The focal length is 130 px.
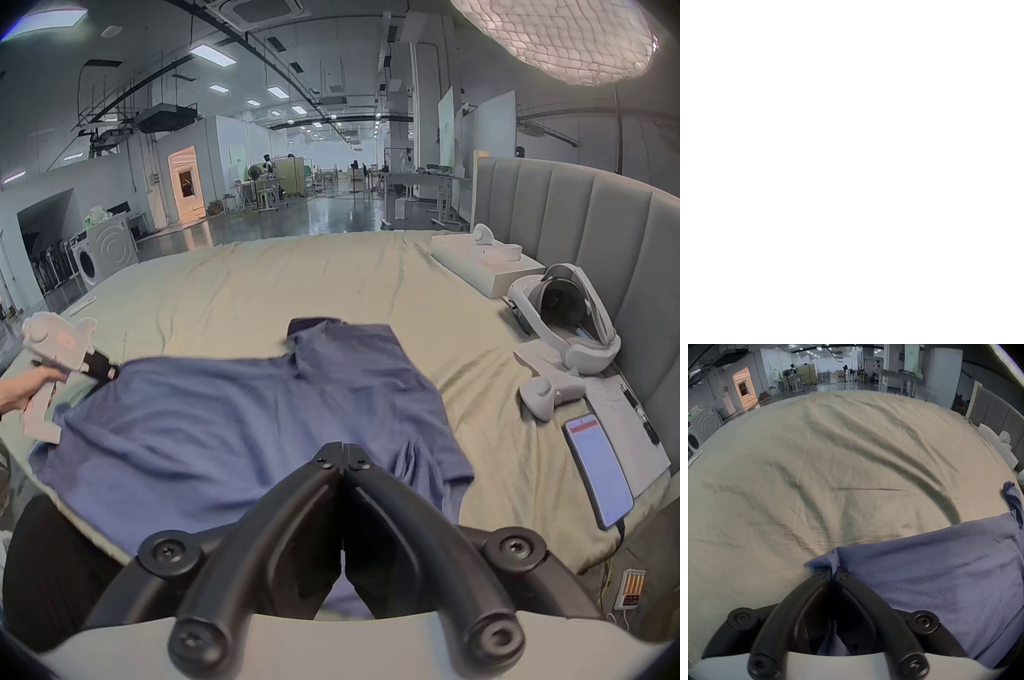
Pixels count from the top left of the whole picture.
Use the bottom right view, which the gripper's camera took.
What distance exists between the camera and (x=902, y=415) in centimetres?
27.4

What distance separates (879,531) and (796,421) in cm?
30.0

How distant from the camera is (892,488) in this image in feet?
0.44

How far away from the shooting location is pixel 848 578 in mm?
82

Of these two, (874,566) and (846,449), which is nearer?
(874,566)

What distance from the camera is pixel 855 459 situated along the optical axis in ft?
0.51

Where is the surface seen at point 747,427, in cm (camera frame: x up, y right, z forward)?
(28.9, -34.7, 25.7)

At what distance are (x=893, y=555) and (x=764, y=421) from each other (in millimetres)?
479

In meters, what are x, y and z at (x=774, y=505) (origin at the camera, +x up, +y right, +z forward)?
(0.007, -0.085, 0.116)

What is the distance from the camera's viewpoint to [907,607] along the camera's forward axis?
8.4 cm

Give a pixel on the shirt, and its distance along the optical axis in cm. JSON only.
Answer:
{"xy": [938, 572], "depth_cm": 9.7}

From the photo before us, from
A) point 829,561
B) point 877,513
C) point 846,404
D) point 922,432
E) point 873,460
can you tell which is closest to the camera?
point 829,561

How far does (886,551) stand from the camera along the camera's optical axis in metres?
0.10

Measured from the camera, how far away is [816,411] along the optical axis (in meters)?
0.26

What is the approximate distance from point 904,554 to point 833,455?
0.469 feet

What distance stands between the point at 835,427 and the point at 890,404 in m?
0.30

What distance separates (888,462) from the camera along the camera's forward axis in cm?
15.7

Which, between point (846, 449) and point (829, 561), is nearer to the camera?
point (829, 561)
